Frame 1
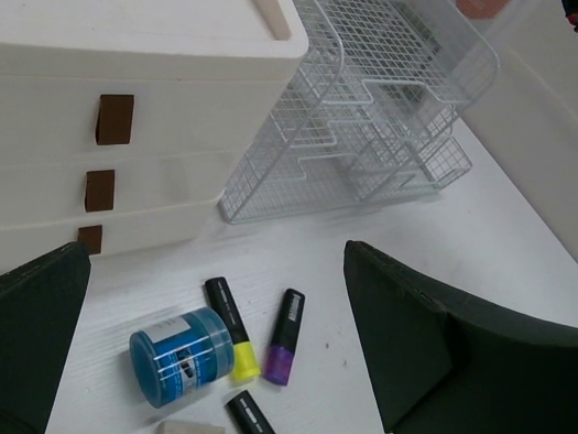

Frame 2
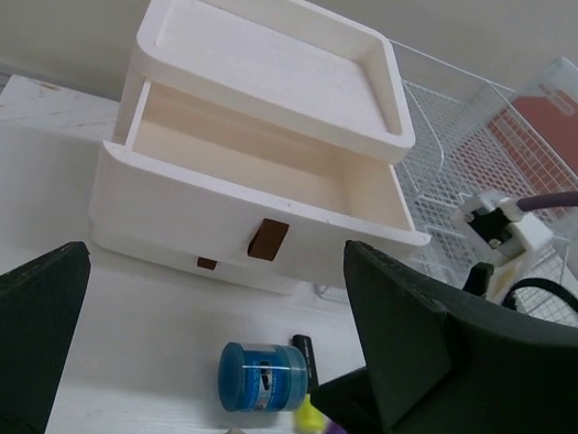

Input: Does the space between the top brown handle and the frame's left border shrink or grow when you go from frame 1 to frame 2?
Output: Grow.
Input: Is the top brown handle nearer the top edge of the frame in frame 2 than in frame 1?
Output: No.
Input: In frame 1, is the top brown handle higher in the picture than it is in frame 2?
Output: Yes.
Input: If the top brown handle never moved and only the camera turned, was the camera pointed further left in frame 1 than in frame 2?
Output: No.
